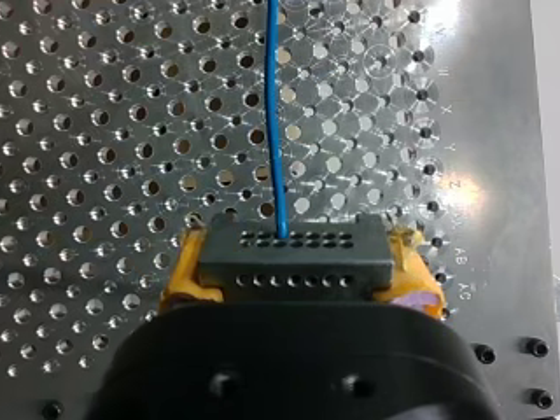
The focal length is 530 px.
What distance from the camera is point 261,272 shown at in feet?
0.38

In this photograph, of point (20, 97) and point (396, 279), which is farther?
point (20, 97)

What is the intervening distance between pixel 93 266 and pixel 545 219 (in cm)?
25.9

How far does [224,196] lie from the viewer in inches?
11.84

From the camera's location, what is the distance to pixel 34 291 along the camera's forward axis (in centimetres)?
29.9

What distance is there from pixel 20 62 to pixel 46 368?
16.7cm

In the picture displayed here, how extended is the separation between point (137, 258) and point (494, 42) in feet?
0.77

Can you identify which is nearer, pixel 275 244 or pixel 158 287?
pixel 275 244

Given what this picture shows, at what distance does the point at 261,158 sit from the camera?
0.985 feet

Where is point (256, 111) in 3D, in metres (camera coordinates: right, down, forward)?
(-0.013, -0.055, 0.297)

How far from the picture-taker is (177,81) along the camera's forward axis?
0.29 m

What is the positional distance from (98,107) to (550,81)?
0.26 metres

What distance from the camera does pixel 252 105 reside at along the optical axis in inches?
11.80

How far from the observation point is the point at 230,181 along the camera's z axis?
30.2 cm

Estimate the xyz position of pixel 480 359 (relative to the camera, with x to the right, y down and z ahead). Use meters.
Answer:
(0.117, 0.087, 0.302)

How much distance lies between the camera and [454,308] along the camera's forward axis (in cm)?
30.3

